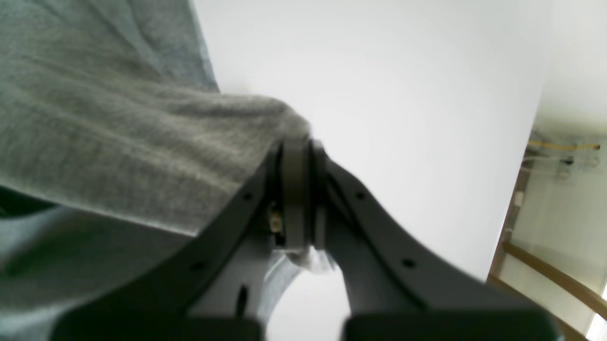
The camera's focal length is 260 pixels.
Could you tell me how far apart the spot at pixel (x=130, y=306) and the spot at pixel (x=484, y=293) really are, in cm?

approximately 6.9cm

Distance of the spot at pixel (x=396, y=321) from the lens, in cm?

approximately 4.0cm

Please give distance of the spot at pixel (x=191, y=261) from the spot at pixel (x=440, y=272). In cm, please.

approximately 5.6cm

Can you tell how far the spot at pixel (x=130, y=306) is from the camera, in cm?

approximately 4.8cm

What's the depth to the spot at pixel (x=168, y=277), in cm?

approximately 5.6cm

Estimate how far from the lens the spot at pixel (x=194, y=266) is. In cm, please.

approximately 5.9cm

